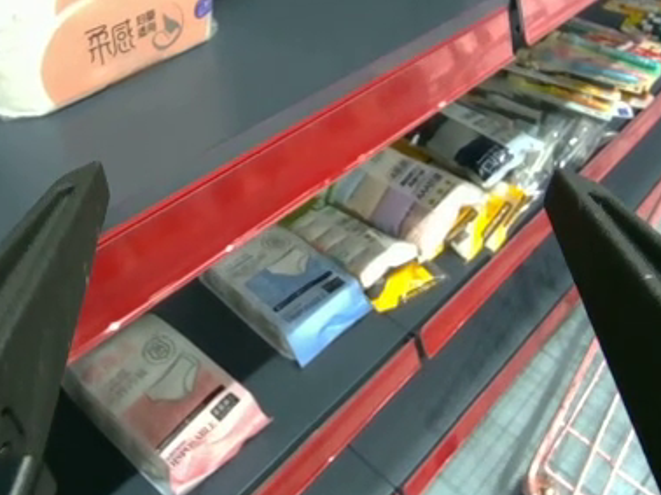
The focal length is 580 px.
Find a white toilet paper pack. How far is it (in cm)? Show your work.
Pixel: (170, 406)
Endpoints: (116, 445), (208, 357)
Span in the image = √((208 − 116)² + (445 − 357)²) = 127 px
True span ≈ 13.1 cm
Distance = focal length × true span ÷ span in the image = 580 × 13.1 ÷ 127 = 59.8 cm
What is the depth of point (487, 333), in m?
1.169
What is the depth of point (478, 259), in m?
0.794
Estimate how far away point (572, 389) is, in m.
1.063
